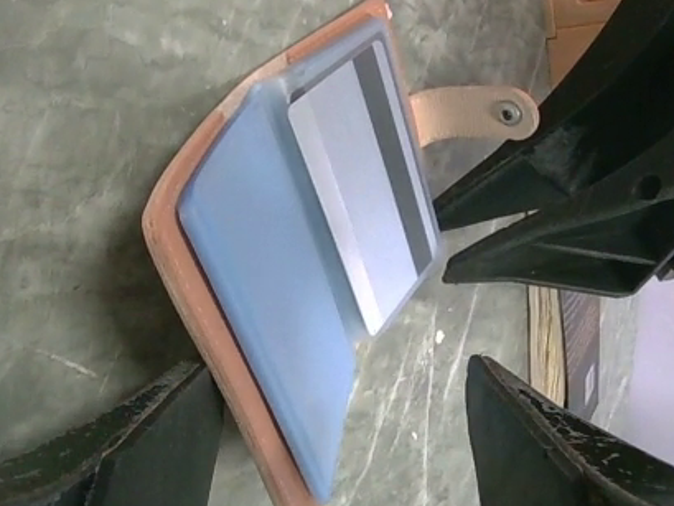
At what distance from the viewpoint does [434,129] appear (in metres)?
0.255

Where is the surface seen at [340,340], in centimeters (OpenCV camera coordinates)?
(0.1, 2.8, 20.4)

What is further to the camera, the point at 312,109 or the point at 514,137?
the point at 514,137

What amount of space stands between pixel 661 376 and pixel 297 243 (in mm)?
691

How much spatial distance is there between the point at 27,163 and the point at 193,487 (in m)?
0.075

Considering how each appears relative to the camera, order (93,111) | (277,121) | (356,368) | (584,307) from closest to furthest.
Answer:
(93,111), (277,121), (356,368), (584,307)

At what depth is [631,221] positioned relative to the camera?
0.784 ft

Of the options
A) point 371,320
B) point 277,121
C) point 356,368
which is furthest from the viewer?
point 356,368

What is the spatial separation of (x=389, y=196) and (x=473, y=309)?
125mm

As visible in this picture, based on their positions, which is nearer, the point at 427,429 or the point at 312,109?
the point at 312,109

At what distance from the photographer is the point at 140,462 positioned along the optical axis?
9.9 centimetres

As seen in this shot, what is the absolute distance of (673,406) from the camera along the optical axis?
72.5 cm

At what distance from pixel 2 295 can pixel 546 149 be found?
19.3cm

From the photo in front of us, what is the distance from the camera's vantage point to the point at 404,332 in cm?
27.0

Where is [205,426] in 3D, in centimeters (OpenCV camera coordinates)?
(-2.9, 3.8, 14.1)

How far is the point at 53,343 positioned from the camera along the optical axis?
5.55 inches

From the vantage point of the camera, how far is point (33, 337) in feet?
0.451

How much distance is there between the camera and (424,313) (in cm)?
28.4

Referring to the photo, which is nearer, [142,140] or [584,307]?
[142,140]

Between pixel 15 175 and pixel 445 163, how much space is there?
19.7 centimetres

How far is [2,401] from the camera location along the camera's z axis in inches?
5.21

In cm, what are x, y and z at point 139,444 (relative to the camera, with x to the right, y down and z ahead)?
(-3.0, 3.0, 9.8)

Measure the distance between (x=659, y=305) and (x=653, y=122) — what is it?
1.903 ft
